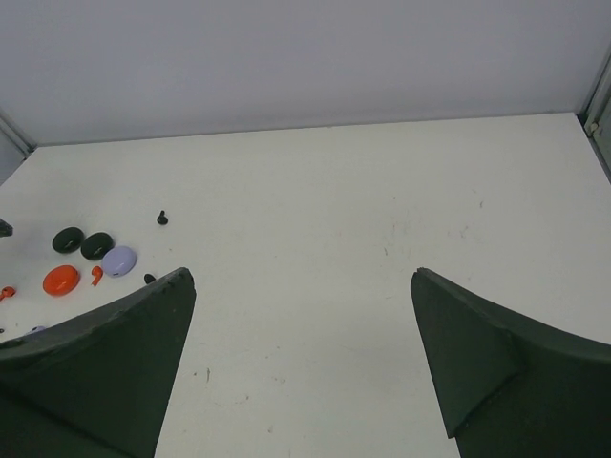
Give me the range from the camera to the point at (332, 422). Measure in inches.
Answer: approximately 14.5 in
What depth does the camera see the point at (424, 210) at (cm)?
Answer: approximately 51.9 cm
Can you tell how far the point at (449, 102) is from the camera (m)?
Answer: approximately 0.634 m
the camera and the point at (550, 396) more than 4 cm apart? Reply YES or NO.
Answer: YES
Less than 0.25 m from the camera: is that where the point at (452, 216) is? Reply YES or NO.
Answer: NO
